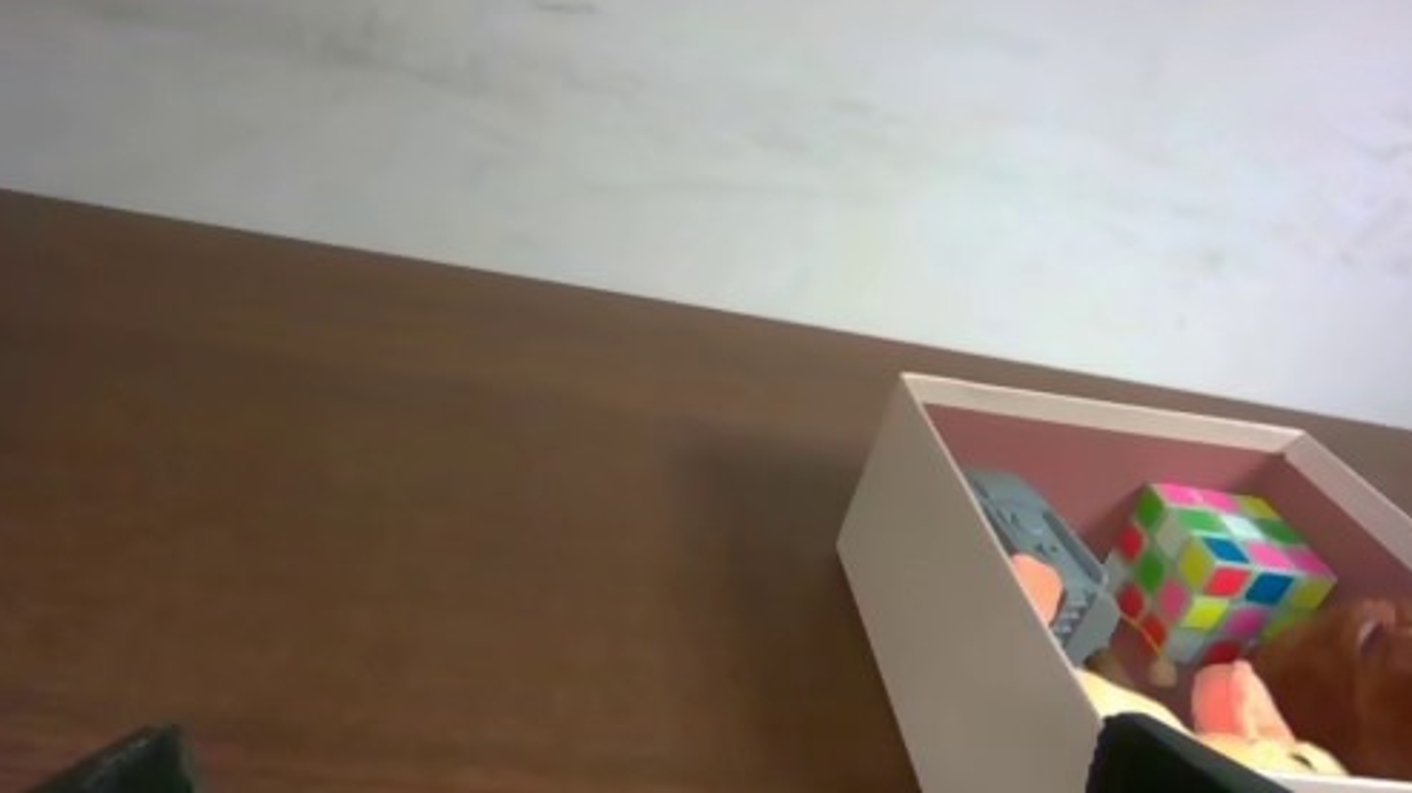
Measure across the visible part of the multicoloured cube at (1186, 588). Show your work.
Physical span ≈ 8.0 cm
Edges: (1138, 632), (1272, 511)
Span in the image = √((1272 - 1138)² + (632 - 511)²) = 181 px
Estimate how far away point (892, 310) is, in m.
0.633
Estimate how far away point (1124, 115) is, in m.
0.568
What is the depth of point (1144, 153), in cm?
58.0
